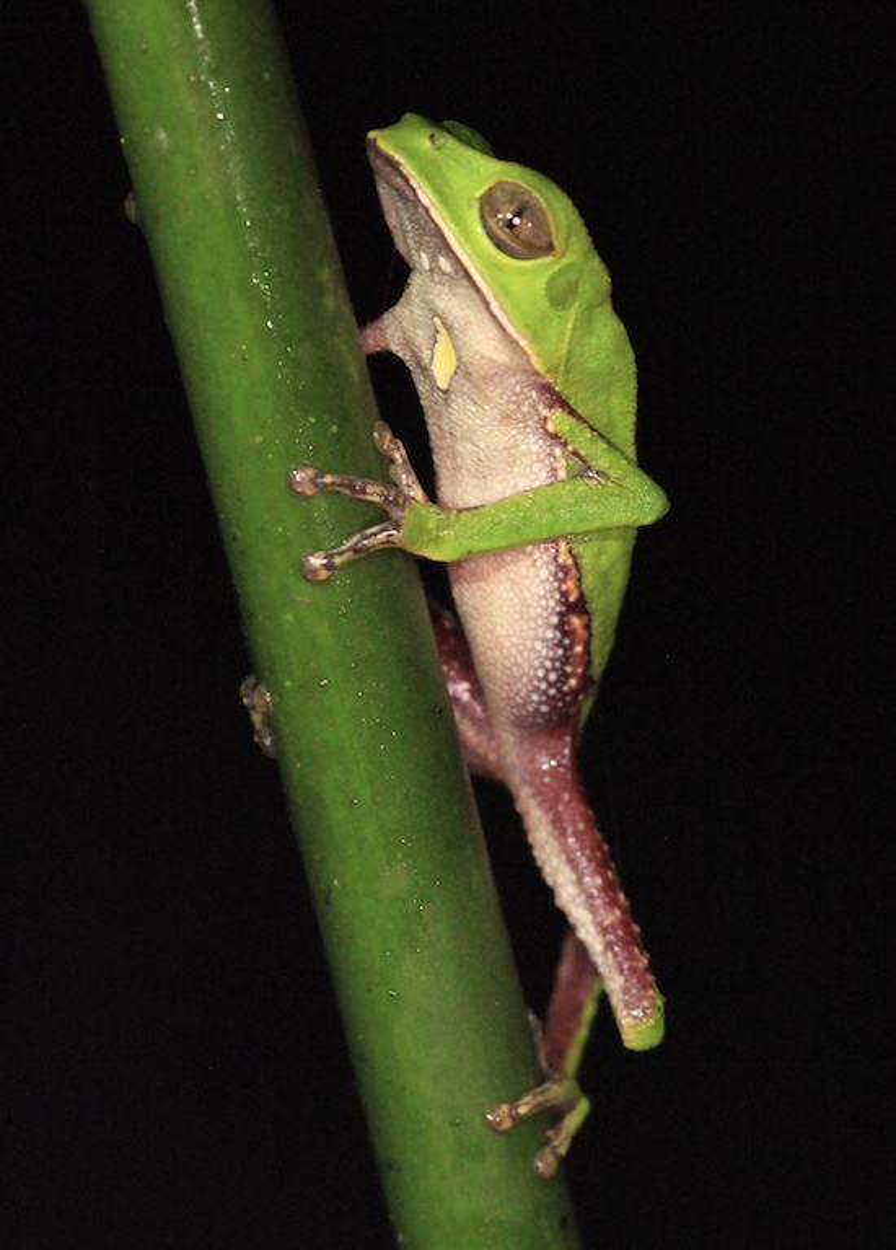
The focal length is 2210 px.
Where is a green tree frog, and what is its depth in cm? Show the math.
Pixel: (520, 530)
Edge pixels: (455, 123), (561, 1157)
Apparent size = sqrt((561 - 455)^2 + (1157 - 123)^2) = 1039 px
True size ≈ 9.5 cm
Distance = focal length * true size / apparent size = 2210 * 9.5 / 1039 = 20.2 cm
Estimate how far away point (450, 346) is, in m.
0.200
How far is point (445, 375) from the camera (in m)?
0.203
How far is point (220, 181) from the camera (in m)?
0.143
